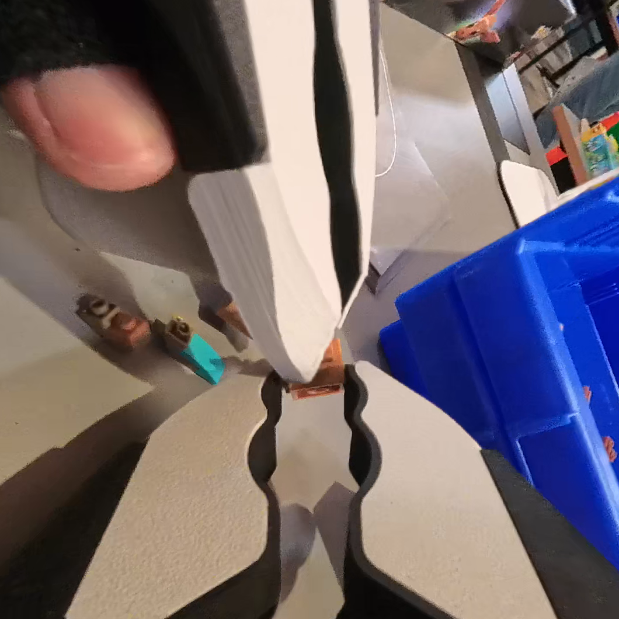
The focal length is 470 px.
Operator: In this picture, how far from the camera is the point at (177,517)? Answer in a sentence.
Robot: The camera is 7.3 centimeters from the point at (177,517).
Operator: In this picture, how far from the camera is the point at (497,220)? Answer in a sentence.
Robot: The camera is 40.4 centimeters from the point at (497,220).
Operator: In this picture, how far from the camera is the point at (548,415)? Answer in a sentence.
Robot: The camera is 15.7 centimeters from the point at (548,415).
